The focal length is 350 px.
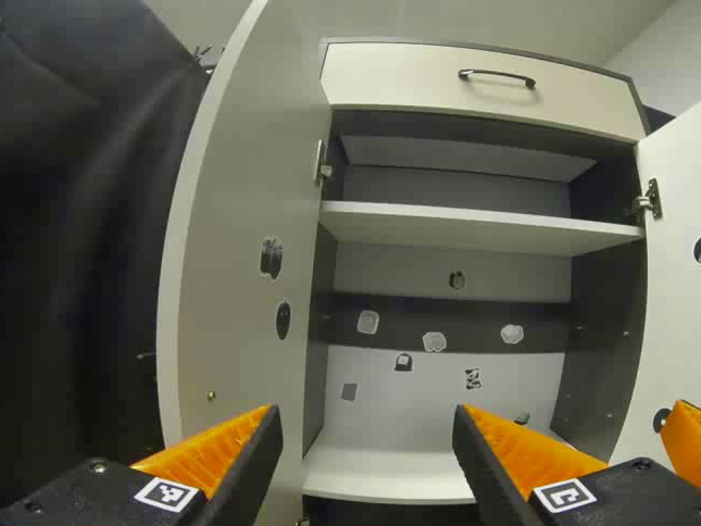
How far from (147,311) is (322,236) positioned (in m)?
0.49

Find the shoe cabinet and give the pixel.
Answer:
(474,230)

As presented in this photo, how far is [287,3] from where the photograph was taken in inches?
9.41

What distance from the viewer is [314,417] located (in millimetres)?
586

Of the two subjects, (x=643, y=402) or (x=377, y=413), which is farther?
(x=377, y=413)

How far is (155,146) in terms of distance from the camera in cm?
70.4

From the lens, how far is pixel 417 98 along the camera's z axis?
433 millimetres

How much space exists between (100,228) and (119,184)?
0.12m

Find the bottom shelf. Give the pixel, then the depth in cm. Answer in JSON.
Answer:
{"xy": [383, 475], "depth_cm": 48.5}

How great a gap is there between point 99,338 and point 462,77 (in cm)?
82.4

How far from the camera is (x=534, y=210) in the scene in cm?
65.4

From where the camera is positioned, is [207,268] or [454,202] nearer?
[207,268]

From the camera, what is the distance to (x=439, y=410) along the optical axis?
2.056ft

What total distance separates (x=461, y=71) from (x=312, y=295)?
43.9cm

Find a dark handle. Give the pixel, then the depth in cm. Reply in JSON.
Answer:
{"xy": [497, 73], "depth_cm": 40.9}

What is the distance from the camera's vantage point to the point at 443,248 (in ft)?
2.14

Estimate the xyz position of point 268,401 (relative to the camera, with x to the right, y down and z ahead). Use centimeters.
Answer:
(-8.4, 15.9, 32.0)

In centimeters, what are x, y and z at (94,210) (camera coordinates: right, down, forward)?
(-49.5, -11.1, 52.8)

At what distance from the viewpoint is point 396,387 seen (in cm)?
64.2

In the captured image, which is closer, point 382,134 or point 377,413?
point 382,134
